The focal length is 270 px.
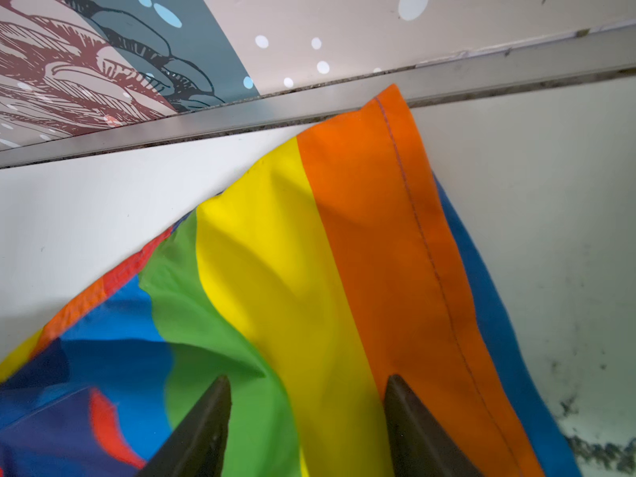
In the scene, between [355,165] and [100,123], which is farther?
[100,123]

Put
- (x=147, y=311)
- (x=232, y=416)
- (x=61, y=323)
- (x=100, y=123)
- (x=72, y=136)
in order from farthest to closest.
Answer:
1. (x=72, y=136)
2. (x=100, y=123)
3. (x=61, y=323)
4. (x=147, y=311)
5. (x=232, y=416)

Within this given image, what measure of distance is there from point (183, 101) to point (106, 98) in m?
0.075

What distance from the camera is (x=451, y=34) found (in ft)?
0.508

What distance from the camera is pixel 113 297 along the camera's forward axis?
17.6cm

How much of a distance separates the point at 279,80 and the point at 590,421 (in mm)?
236

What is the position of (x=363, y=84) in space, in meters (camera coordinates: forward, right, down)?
(0.179, 0.030, -0.096)

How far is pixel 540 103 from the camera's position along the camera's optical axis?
0.423ft

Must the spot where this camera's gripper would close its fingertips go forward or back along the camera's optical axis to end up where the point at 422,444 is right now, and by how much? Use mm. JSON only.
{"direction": "back", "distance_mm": 28}

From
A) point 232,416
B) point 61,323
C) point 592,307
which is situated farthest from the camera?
point 61,323

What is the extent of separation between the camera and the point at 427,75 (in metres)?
0.165

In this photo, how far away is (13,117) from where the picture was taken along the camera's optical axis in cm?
27.2

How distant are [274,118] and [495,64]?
0.140m

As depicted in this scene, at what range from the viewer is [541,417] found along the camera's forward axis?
0.350 ft

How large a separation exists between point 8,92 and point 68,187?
100 millimetres

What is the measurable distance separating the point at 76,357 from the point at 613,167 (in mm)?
305

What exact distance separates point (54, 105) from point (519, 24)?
1.237 ft

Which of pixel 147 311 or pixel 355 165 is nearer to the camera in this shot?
pixel 355 165

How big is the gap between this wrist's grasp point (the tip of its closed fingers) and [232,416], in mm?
63

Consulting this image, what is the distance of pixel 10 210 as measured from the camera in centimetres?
26.6

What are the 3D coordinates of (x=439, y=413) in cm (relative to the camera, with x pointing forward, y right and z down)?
(11.1, 4.9, 6.7)

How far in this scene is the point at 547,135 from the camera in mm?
125

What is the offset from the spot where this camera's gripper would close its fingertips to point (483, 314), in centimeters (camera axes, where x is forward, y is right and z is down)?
(2.3, 7.5, -1.9)

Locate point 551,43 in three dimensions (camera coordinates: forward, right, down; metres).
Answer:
(0.148, 0.126, -0.099)

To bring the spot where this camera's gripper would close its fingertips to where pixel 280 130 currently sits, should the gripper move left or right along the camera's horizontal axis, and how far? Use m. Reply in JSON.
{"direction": "left", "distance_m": 0.021}

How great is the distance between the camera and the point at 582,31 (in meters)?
0.144
